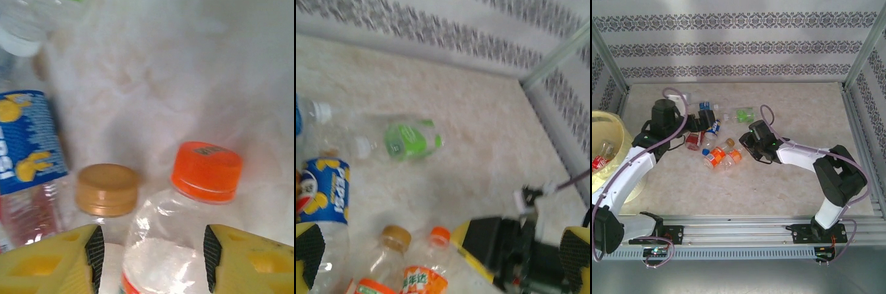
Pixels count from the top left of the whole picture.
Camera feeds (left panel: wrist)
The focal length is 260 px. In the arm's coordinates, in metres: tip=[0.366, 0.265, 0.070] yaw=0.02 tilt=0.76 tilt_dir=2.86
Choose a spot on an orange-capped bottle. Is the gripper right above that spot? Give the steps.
Orange-capped bottle: pixel (169, 242)
Where the gripper would land: (199, 206)
Offset right in the image ≈ -0.027 m
Offset up in the image ≈ -0.038 m
Image right, in the arm's axes = (cos(yaw), sin(yaw)) = (cos(0.02), sin(0.02)) = (1.000, 0.020)
Image up, in the arm's axes = (-sin(yaw), cos(yaw)) = (-0.020, 1.000)
Move = offset right * image right + offset up * image up = -0.027 * (1.000, 0.020) + (-0.038) * (-0.020, 1.000) = (-0.026, -0.039) m
Goal = tip + move = (0.366, 0.265) + (-0.026, -0.039) = (0.340, 0.226) m
Distance to move = sqrt((-0.026)^2 + (-0.039)^2) = 0.047 m
Lined up (within 0.02 m)? 0.047 >= 0.02, so no
